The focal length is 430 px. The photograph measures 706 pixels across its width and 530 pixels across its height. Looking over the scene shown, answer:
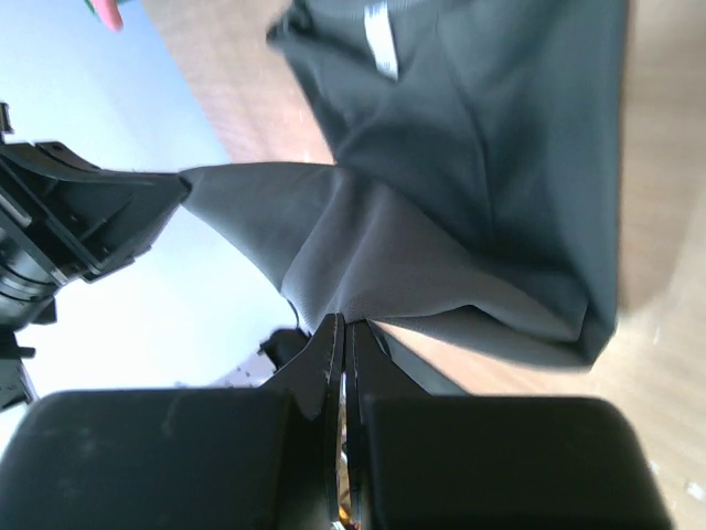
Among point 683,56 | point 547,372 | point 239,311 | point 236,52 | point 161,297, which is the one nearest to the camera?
point 683,56

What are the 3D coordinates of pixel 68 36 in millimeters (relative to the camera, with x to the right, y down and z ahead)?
(-410, -326, 613)

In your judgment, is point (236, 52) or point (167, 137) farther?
point (167, 137)

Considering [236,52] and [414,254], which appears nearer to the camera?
[414,254]

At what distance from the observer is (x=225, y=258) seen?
2.898 feet

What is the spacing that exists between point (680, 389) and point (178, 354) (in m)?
0.873

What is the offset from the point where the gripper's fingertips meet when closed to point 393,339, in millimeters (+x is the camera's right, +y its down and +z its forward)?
(57, 88, 462)

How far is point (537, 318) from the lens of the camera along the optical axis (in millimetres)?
212

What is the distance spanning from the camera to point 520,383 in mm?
374

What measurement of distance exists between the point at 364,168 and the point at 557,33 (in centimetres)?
16.9

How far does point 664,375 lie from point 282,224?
221 mm

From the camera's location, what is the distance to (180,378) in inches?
36.15

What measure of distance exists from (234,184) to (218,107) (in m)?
0.396

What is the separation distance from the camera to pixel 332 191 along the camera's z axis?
0.247 metres

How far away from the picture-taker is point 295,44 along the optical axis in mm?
289

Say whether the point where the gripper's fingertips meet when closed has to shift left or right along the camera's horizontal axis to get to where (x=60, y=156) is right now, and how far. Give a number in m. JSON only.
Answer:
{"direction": "left", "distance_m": 0.198}

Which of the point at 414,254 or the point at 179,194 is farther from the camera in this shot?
the point at 179,194

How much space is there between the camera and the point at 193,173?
28.6 cm

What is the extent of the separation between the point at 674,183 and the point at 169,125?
745 mm

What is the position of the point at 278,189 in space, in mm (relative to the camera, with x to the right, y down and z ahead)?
(-45, -44, 256)

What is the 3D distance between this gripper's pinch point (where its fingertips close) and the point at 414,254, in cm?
7.7

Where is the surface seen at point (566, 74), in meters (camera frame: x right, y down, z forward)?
(0.082, -0.074, 0.166)

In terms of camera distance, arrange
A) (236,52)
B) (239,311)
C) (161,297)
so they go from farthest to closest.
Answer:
(239,311)
(161,297)
(236,52)

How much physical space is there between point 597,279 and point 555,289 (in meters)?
0.021

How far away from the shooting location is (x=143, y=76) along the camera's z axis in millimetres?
681

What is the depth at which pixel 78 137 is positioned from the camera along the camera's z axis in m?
0.665

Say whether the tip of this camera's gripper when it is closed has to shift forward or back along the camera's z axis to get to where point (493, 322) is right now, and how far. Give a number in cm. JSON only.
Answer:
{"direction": "forward", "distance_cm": 6.3}
